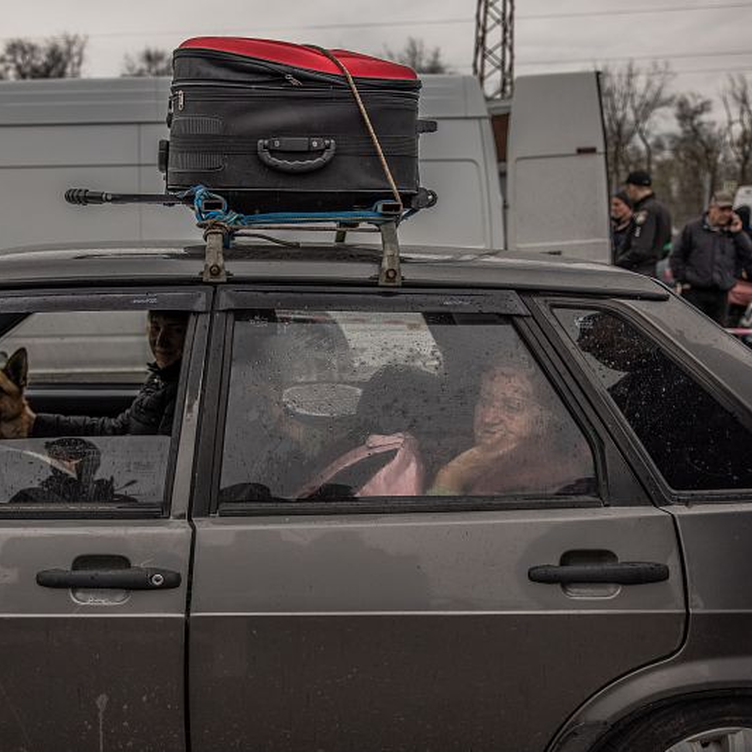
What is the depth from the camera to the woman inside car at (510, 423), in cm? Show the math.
Opposite edges: (435, 475), (594, 474)
Physical size across the view ≈ 35.3 cm
Apparent size = √((594 − 435)² + (475 − 474)²) = 159 px
Focal length ≈ 1010 px
Distance from the camera = focal length × physical size / apparent size = 1010 × 35.3 / 159 = 224.2 cm
